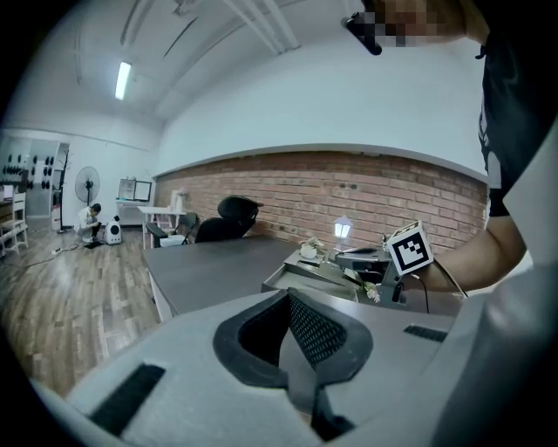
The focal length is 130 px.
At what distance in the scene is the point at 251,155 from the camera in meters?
1.108

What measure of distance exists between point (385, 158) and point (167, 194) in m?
3.230

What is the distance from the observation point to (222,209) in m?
0.670

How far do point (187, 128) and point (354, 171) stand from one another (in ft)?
7.856

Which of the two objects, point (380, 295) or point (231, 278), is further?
point (231, 278)

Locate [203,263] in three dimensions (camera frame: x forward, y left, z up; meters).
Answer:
(0.416, 0.281, -0.140)

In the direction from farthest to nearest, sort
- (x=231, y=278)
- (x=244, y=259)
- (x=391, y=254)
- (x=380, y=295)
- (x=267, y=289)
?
(x=244, y=259)
(x=231, y=278)
(x=267, y=289)
(x=380, y=295)
(x=391, y=254)

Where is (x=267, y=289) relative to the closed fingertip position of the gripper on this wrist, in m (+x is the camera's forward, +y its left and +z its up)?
(0.184, 0.046, -0.103)

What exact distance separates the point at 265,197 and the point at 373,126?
0.889m

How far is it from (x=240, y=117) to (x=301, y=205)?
102.3cm

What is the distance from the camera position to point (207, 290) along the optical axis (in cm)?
28.5

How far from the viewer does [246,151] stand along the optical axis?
0.991m

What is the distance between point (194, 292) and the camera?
26.4 centimetres

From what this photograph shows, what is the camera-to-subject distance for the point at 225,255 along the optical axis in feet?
1.703

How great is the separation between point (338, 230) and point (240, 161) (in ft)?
3.696

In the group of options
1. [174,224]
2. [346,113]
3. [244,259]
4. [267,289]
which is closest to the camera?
[267,289]

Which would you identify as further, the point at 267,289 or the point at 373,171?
the point at 373,171

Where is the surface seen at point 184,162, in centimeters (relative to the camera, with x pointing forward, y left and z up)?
(148.4, 136.8, 84.5)

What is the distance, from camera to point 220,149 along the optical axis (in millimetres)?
1118

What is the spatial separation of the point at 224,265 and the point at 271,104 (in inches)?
47.55

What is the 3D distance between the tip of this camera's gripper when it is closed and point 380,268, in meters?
0.208

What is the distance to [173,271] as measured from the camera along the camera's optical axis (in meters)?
0.315

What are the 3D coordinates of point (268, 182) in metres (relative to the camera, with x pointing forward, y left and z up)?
(1.031, 0.114, 0.329)

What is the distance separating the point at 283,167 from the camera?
969 mm

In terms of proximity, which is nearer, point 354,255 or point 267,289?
point 354,255

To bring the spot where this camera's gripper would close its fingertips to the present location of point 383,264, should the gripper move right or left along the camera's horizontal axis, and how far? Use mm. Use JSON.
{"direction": "right", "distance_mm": 173}

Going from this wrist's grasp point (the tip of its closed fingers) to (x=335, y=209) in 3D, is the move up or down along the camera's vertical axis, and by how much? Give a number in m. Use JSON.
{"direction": "up", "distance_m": 0.142}
